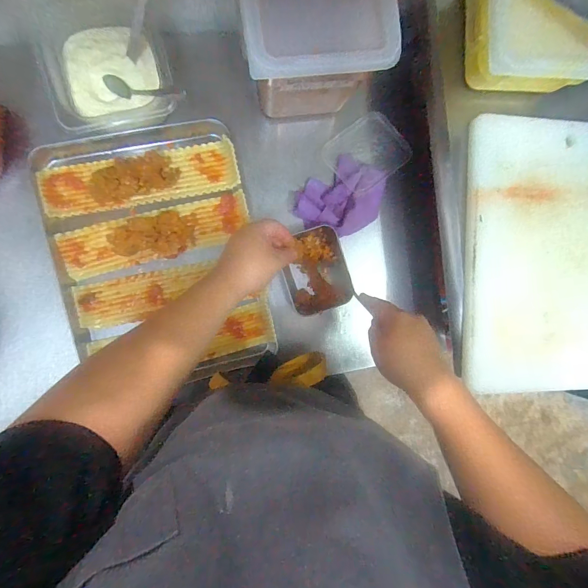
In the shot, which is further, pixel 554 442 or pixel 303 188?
pixel 554 442

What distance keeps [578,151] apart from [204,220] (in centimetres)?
57.0

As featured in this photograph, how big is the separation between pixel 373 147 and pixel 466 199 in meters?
0.180

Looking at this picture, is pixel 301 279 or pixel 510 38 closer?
pixel 510 38

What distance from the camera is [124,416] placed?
30.1cm

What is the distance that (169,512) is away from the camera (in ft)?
0.714

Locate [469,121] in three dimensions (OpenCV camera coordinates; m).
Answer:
(0.251, -0.248, 0.503)

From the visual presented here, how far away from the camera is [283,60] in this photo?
0.425 metres

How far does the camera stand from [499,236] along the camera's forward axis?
20.24 inches

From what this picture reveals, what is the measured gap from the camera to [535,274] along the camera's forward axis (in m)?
0.527

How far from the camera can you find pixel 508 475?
1.143ft

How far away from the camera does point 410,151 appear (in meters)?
0.598

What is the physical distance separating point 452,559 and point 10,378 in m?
0.644

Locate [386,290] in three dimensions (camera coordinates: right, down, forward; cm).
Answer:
(16.6, -0.7, 63.0)

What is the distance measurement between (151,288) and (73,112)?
10.50 inches

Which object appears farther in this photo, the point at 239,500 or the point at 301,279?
the point at 301,279

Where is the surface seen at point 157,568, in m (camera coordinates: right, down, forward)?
(-0.068, 0.136, 0.173)

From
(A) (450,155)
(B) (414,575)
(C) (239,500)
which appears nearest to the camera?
(B) (414,575)

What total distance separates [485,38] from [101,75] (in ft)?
1.684

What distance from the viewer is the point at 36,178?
0.527m

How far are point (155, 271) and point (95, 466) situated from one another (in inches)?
13.83

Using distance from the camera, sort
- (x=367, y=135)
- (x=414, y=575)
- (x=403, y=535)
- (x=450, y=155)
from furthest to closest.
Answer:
(x=367, y=135), (x=450, y=155), (x=403, y=535), (x=414, y=575)

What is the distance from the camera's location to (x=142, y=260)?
570mm
